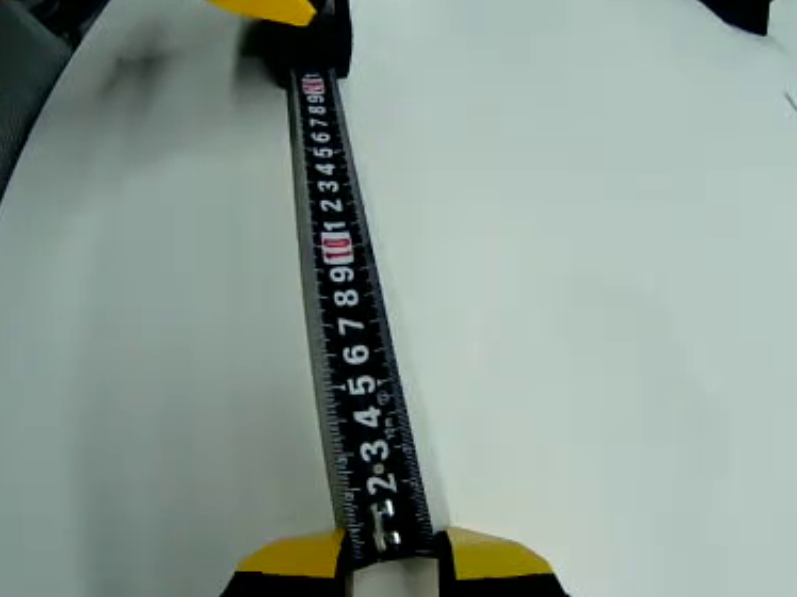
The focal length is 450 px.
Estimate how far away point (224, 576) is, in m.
0.122
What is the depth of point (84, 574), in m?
0.119
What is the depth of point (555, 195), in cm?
17.7
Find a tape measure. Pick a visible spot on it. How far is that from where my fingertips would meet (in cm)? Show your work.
Where the fingertips would meet: pixel (394, 525), depth ≈ 12.5 cm
Tape measure: pixel (361, 404), depth ≈ 13.3 cm
Ahead = object depth - fingertip depth = 13.3 - 12.5 = 0.8 cm
Right of the fingertips ≈ -1.0 cm
Down from the fingertips ≈ -3.6 cm
Straight-line distance = sqrt(ahead^2 + right^2 + down^2) = sqrt(0.8^2 + (-1.0)^2 + (-3.6)^2) = 3.8 cm
